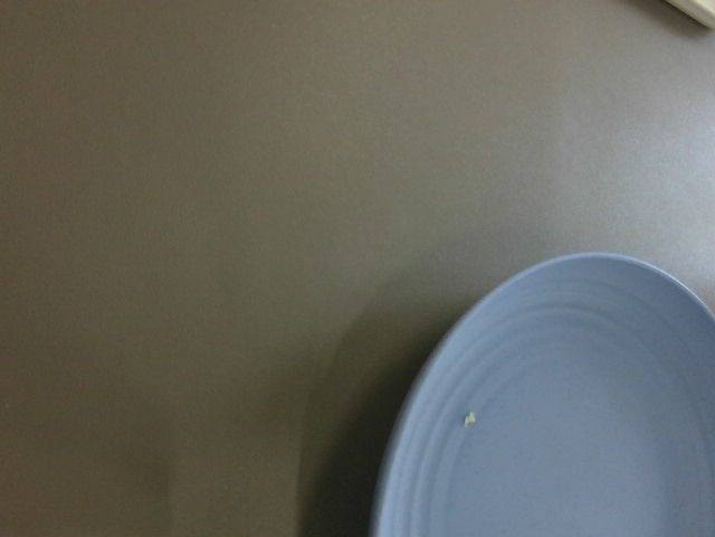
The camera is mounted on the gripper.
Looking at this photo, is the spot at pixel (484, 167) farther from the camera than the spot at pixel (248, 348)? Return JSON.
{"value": true}
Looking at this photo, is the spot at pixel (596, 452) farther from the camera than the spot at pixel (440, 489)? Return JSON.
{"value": true}
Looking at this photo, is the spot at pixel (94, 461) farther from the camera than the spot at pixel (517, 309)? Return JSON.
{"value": false}
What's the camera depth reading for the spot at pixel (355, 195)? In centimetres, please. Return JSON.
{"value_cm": 20.6}
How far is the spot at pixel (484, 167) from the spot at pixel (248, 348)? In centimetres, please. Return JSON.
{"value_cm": 13.3}
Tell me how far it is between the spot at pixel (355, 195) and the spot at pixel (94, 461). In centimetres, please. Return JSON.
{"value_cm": 12.7}
